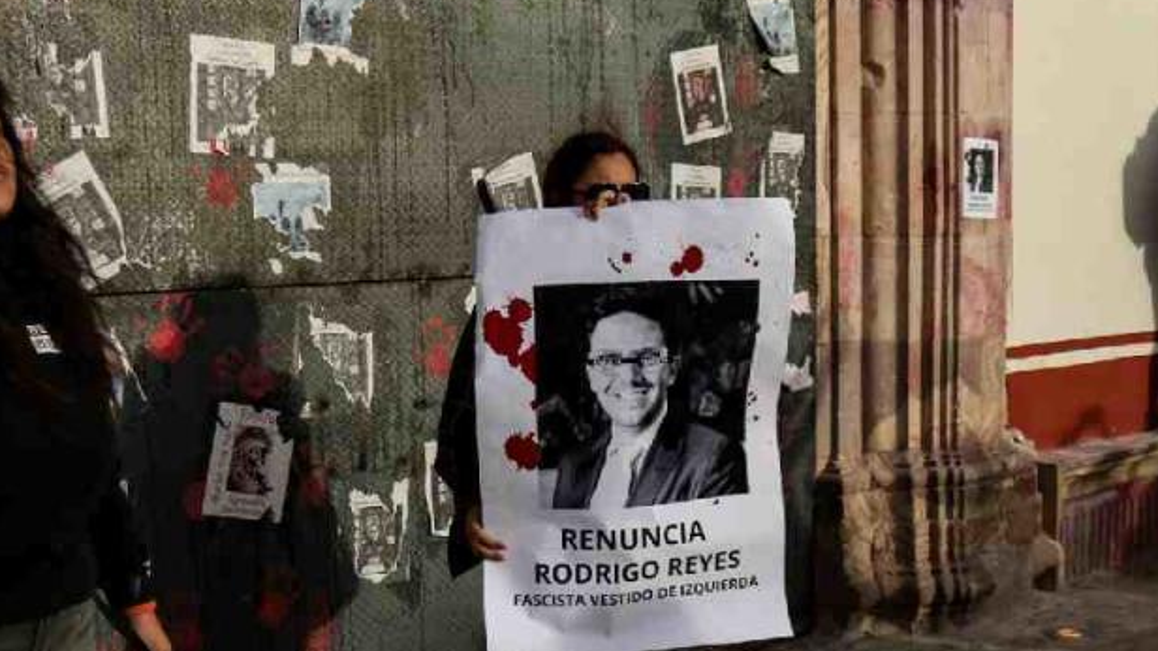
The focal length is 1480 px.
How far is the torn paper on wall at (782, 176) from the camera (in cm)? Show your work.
Edges: (801, 132), (796, 213)
Real size ≈ 28.7 cm
Apparent size = sqrt((801 - 796)^2 + (213 - 132)^2) = 81 px
Distance from the camera = focal length * real size / apparent size = 1480 * 28.7 / 81 = 524.4 cm
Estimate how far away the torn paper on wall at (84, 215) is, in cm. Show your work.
Edges: (58, 160), (123, 269)
Real size ≈ 30.4 cm
Apparent size = sqrt((123 - 58)^2 + (269 - 160)^2) = 127 px
Distance from the camera = focal length * real size / apparent size = 1480 * 30.4 / 127 = 354.3 cm
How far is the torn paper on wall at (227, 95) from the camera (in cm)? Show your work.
Edges: (226, 36), (226, 155)
Real size ≈ 30.4 cm
Apparent size = 155 - 36 = 119 px
Distance from the camera = focal length * real size / apparent size = 1480 * 30.4 / 119 = 378.1 cm
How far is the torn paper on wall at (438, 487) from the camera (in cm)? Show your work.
Edges: (429, 440), (444, 538)
Real size ≈ 29.0 cm
Apparent size = sqrt((444 - 429)^2 + (538 - 440)^2) = 99 px
Distance from the camera = focal length * real size / apparent size = 1480 * 29.0 / 99 = 433.5 cm
